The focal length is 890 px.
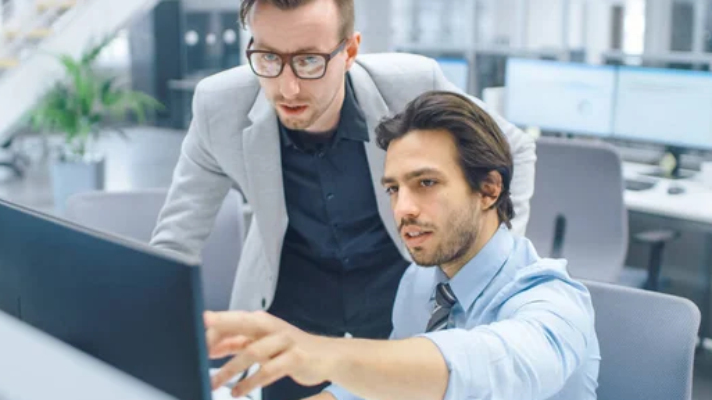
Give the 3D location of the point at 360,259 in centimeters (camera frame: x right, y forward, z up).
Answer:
(1, 175, -12)

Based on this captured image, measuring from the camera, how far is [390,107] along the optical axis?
1.77m

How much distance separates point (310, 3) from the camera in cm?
138

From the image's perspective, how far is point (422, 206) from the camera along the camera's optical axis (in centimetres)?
128

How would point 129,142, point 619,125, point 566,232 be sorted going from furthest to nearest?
point 129,142
point 619,125
point 566,232

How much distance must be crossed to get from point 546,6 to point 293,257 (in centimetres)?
846

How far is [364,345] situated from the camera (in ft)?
2.76

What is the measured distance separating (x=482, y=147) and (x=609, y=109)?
270 centimetres

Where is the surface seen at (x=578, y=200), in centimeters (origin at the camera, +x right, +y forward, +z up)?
(75, 303, 0)

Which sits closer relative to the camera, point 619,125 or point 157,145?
point 619,125

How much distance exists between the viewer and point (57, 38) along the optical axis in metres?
5.85

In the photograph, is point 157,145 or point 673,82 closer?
point 673,82

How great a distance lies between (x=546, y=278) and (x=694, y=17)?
20.7 feet

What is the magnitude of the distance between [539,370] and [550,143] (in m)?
2.10

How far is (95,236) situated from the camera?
802 mm

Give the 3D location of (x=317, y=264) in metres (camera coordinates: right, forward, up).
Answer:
(-0.08, 1.79, -0.13)

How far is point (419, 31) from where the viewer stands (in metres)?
11.1

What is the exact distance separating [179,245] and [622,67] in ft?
8.48

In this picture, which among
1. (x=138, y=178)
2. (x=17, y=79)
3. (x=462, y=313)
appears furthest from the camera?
(x=138, y=178)

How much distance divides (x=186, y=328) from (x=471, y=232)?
25.6 inches

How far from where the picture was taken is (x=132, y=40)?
35.7ft

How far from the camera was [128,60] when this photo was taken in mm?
11073

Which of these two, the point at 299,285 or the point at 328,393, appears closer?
the point at 328,393
